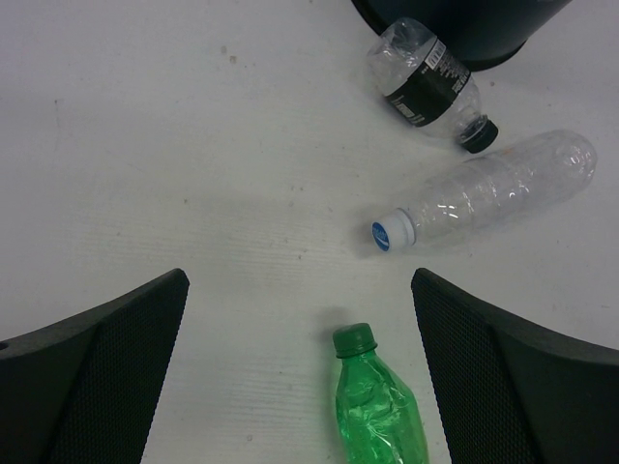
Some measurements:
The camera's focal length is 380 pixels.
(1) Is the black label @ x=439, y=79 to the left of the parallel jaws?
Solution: No
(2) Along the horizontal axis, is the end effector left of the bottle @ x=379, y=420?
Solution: Yes
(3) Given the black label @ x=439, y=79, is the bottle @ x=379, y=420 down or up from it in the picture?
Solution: Down
